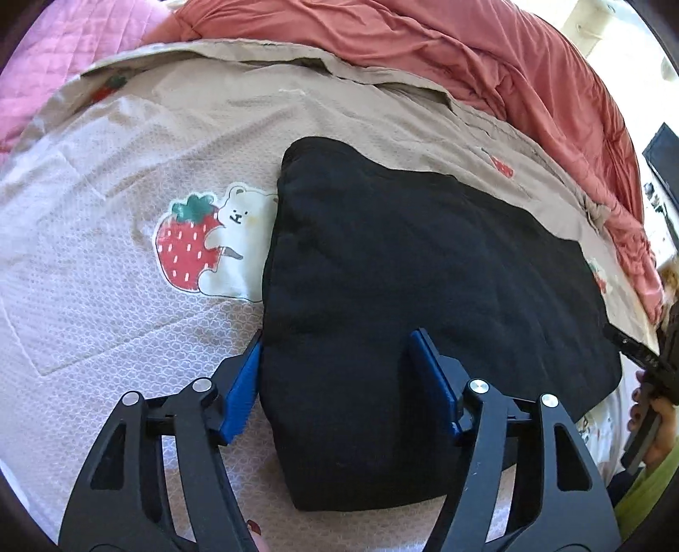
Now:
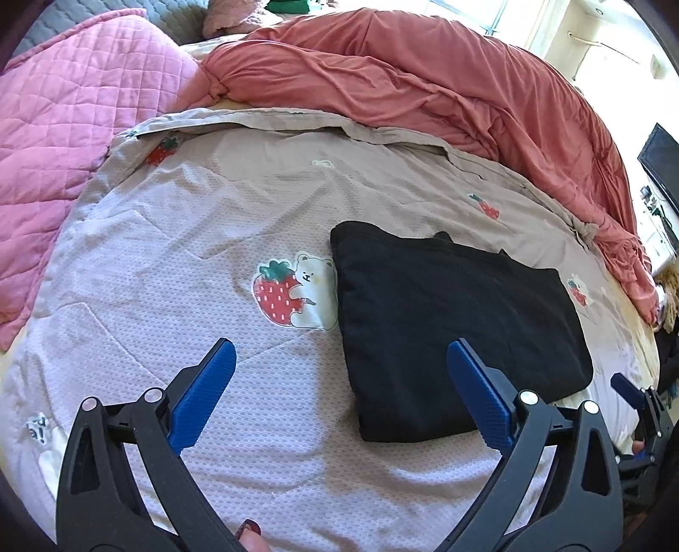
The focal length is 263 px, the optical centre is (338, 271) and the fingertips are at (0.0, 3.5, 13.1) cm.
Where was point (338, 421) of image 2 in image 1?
[259, 471]
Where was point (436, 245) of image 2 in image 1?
[444, 184]
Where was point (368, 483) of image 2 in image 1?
out of view
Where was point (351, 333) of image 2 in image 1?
[279, 306]
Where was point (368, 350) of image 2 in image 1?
[302, 338]
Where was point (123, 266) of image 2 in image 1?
[28, 214]
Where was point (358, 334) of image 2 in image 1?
[292, 308]
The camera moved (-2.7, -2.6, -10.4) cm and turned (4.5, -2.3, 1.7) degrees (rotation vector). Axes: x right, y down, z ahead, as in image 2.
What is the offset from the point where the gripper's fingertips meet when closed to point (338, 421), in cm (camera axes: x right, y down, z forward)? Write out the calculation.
In image 1: (259, 471)
Lens distortion: too large to triangulate
Depth ≈ 18.4 cm
Right of the camera ≈ 0.0 cm
Down from the camera ≈ 11.9 cm
From the fingertips = (right, down, depth) - fingertips = (0.0, 11.9, 18.4) - (0.0, 3.5, 13.1) = (0.0, 8.4, 5.3) cm
Would the fingertips close on that exact spot? no
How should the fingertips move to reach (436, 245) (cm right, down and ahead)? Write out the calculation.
In image 1: (444, 184)
Lens distortion: too large to triangulate
Depth ≈ 30.8 cm
Right of the camera ≈ 12.2 cm
Down from the camera ≈ -3.2 cm
From the fingertips = (right, down, depth) - fingertips = (12.2, -3.2, 30.8) - (0.0, 3.5, 13.1) = (12.2, -6.7, 17.7) cm
Would the fingertips close on that exact spot? no
